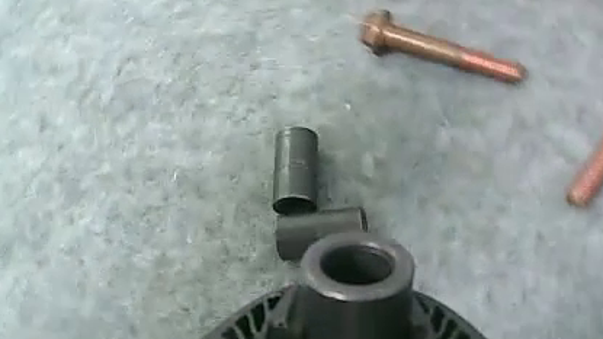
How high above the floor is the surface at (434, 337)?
5.0 inches
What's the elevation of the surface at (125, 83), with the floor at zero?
0.0 inches
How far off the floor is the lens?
9.4 inches
